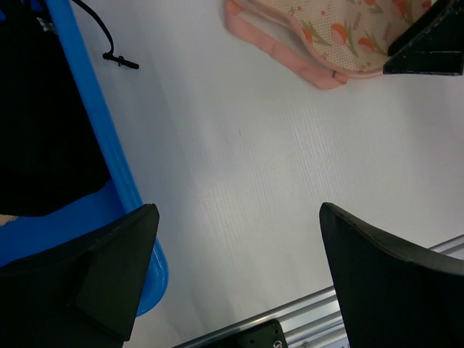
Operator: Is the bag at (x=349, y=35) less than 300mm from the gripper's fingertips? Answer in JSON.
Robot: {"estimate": false}
